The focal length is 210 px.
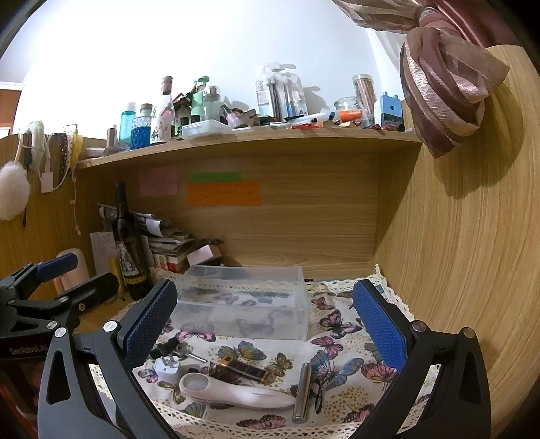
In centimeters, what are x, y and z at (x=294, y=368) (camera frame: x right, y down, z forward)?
(4.5, 21.6, 25.5)

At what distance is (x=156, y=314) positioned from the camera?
0.271ft

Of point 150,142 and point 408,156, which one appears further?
point 150,142

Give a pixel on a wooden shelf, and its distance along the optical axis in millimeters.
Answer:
[242, 142], 317 millimeters

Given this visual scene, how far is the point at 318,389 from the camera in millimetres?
210

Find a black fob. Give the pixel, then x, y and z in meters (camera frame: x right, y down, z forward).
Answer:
[167,347], at (-0.162, 0.207, 0.278)

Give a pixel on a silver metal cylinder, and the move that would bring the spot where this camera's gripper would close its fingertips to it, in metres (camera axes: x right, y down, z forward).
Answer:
(302, 391), offset (0.049, 0.180, 0.073)

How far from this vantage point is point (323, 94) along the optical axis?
47.3 centimetres

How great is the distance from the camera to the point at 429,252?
259 mm

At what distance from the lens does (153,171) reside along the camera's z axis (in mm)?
554

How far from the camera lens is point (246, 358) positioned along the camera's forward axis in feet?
0.919

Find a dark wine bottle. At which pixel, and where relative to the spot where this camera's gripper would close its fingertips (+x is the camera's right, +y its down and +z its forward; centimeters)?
(129, 246), offset (-31.1, 1.6, 27.8)

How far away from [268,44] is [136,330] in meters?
0.699

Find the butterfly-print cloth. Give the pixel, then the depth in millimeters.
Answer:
[341, 395], 179 millimeters

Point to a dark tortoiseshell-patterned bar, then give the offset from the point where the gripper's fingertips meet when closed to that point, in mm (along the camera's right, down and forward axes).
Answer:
(241, 370), offset (-33, 174, 115)

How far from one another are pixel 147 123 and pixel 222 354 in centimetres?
46.8

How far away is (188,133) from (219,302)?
35.3cm

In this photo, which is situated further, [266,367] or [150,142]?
[150,142]

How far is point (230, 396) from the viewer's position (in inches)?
7.27

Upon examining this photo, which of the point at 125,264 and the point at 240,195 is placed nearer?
the point at 125,264

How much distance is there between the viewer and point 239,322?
317mm

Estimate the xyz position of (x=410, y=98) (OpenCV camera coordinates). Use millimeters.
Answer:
(159, -136, 153)

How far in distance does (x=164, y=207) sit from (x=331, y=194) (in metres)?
0.477
